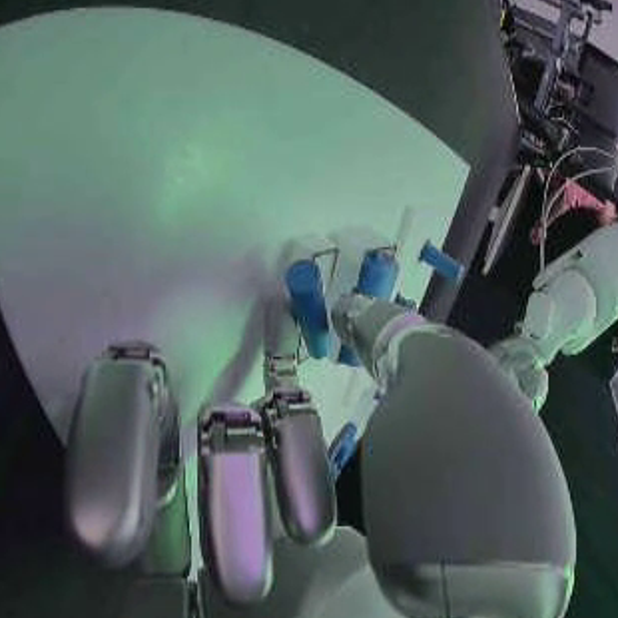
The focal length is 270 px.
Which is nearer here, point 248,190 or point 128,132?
point 128,132

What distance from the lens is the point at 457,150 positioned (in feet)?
0.761

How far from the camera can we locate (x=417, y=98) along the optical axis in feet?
0.493

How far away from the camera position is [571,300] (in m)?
0.250

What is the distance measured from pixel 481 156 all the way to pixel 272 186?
34.3 cm

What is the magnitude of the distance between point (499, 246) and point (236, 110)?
1.831m

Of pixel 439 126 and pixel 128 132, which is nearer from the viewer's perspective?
pixel 128 132

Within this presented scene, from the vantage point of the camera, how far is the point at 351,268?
14.5 centimetres

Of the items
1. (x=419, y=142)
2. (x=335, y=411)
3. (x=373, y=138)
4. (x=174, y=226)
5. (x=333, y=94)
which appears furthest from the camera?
(x=335, y=411)

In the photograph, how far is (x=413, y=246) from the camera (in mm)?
231

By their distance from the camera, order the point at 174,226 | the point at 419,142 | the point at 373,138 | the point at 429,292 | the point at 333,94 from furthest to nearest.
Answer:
1. the point at 429,292
2. the point at 419,142
3. the point at 373,138
4. the point at 333,94
5. the point at 174,226

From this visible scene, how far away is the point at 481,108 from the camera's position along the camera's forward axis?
0.238m

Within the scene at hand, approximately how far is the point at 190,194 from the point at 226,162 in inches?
0.59

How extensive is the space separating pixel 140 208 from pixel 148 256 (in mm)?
13

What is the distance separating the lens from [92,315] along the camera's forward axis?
0.227ft

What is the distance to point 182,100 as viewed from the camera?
0.223 feet

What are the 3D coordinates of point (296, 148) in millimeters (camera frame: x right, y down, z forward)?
(-6, -53, 105)

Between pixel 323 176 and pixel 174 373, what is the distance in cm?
9.5

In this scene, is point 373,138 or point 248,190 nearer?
point 248,190

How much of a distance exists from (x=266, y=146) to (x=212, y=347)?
0.069 metres

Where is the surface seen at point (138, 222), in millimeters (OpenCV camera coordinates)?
(-51, -23, 72)

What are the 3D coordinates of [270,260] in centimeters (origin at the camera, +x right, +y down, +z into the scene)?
(-1.7, -1.8, 12.0)

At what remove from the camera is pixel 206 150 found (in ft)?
0.263
